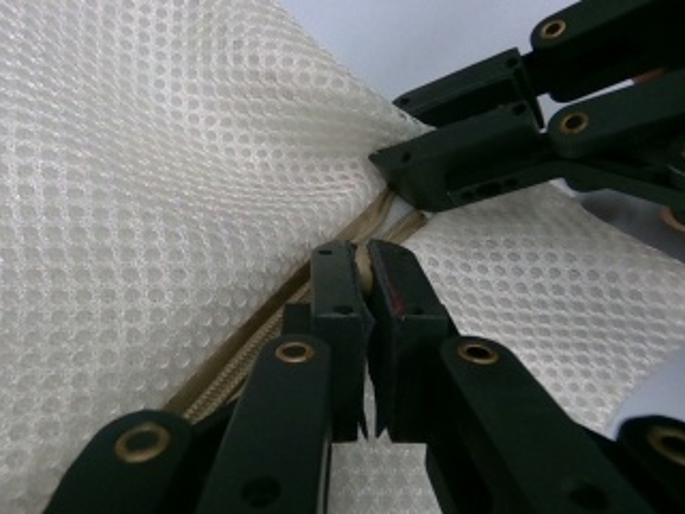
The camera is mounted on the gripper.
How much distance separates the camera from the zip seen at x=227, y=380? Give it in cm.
Maybe 9.7 centimetres.
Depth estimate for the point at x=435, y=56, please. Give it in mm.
187 millimetres from the camera.
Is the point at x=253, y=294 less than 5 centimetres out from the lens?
no
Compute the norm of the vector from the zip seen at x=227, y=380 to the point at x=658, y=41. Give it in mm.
About 127 millimetres, straight-line.
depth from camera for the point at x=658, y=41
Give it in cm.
11.4 centimetres or so.
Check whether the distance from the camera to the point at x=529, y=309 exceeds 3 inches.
yes
